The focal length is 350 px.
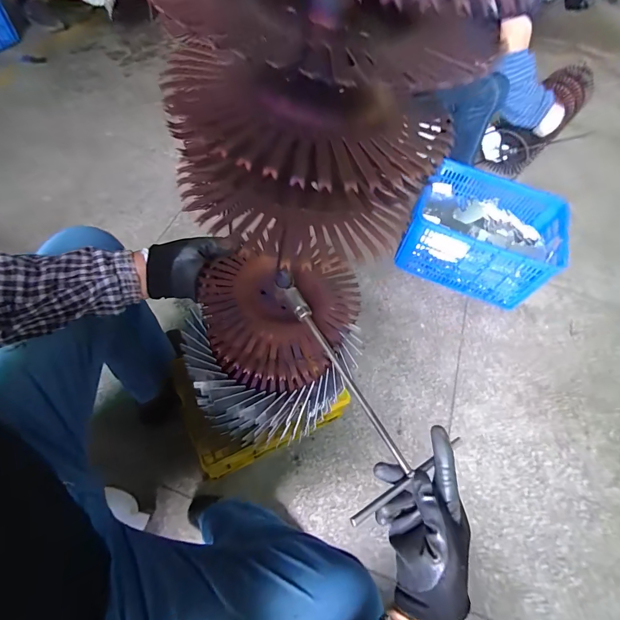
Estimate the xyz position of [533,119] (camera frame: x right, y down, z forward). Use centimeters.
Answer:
(73.1, -62.2, 114.8)

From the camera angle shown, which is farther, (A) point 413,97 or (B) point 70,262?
(A) point 413,97

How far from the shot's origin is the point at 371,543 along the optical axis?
84.5cm

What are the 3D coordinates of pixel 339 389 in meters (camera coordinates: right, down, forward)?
(0.054, 0.145, 0.637)

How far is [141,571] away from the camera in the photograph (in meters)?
0.465

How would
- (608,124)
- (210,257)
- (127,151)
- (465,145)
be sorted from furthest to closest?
1. (608,124)
2. (127,151)
3. (465,145)
4. (210,257)

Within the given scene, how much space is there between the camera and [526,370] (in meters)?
1.101

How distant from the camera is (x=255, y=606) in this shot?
0.412 m

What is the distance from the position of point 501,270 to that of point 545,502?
650 millimetres

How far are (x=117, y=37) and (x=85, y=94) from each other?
386mm

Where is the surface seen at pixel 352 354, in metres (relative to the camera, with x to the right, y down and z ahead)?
(0.081, 0.086, 0.672)

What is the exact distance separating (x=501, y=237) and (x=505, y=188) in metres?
0.221

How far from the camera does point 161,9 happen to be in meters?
1.574

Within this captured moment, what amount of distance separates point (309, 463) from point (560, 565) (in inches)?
25.48

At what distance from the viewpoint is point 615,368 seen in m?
1.109

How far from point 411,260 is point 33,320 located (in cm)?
106.1

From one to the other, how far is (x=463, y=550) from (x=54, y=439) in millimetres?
539

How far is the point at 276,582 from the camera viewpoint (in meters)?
0.436

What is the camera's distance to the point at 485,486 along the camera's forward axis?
0.933 metres

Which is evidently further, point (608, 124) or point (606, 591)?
point (608, 124)

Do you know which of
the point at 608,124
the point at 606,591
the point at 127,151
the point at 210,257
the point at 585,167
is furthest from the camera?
the point at 585,167

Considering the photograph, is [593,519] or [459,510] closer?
[459,510]

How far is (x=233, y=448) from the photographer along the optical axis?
772mm
